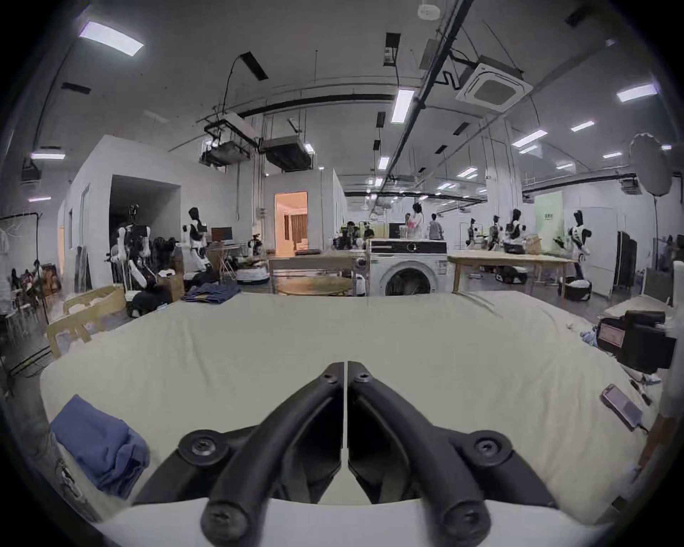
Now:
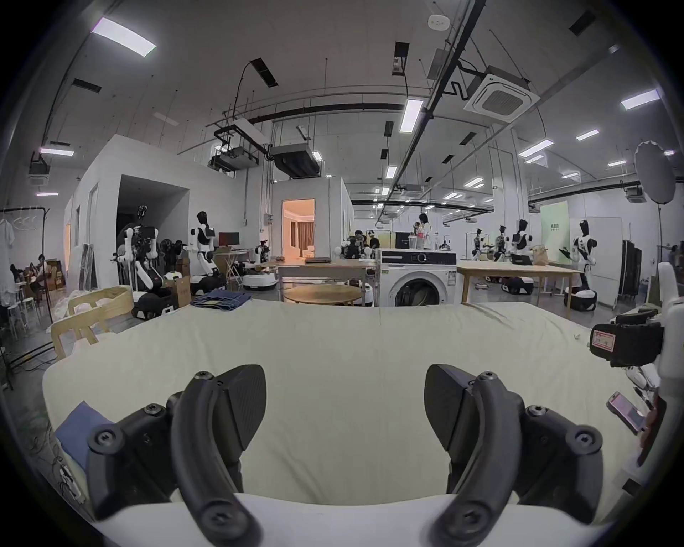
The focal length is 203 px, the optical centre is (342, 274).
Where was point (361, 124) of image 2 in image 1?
[353, 115]
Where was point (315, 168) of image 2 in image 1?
[307, 160]
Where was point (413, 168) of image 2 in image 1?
[406, 158]
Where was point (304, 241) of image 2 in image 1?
[298, 234]
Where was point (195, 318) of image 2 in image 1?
[184, 313]
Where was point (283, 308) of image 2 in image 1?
[272, 300]
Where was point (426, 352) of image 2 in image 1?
[414, 342]
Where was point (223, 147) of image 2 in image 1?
[214, 143]
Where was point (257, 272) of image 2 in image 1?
[249, 266]
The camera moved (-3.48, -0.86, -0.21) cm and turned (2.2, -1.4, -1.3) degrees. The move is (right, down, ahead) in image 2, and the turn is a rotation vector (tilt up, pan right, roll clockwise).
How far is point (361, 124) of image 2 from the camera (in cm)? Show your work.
Match in image 1: (353, 115)
Lens distortion: too large to triangulate
Depth by eye ~ 563.0 cm
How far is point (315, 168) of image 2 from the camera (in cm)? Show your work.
Match in image 1: (307, 160)
Lens distortion: too large to triangulate
Depth by eye ~ 571.6 cm
